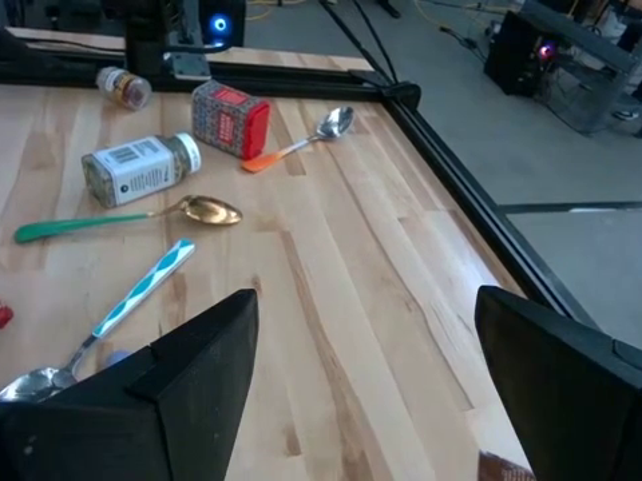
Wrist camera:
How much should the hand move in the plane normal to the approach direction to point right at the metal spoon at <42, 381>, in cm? 20.6 cm to the left, 13.4 cm down
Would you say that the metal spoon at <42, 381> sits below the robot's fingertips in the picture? yes
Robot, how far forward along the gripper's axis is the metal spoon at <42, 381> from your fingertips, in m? 0.137 m
